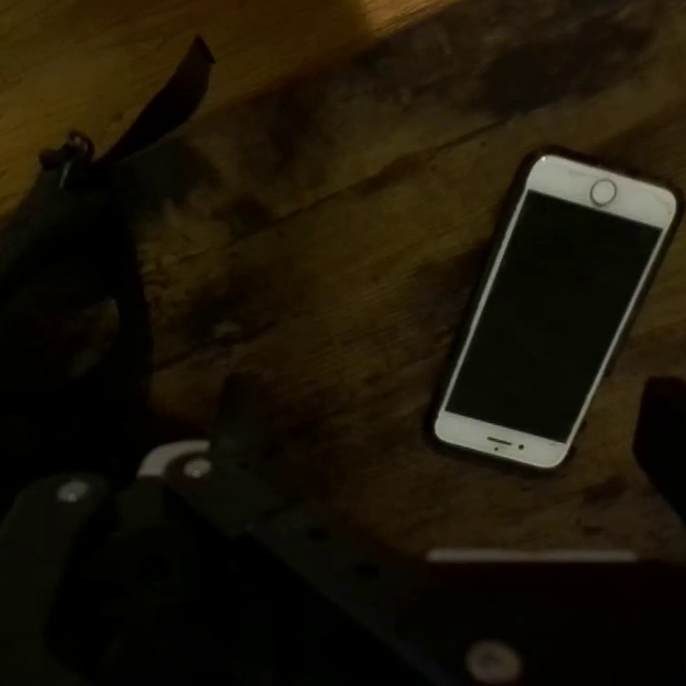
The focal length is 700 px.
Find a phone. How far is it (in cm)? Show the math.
Position in the image: (591, 217)
Endpoints: (499, 458), (609, 169)
Size in the image = sqrt((609 - 499)**2 + (458 - 169)**2) = 309 px
True size ~ 13.6 cm
Distance = focal length * true size / size in the image = 700 * 13.6 / 309 = 30.8 cm
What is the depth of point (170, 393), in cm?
33.1
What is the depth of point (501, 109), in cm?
28.6
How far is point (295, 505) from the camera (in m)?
0.10
